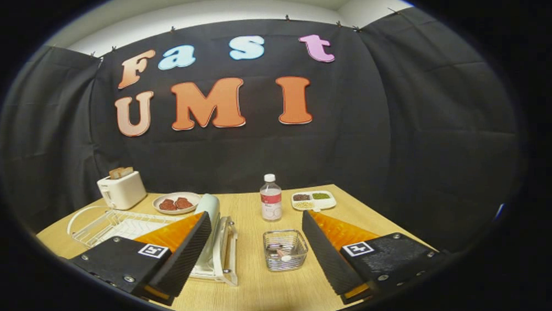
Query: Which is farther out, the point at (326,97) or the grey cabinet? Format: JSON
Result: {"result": null}
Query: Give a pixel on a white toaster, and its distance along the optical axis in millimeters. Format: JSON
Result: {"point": [121, 189], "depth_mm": 494}
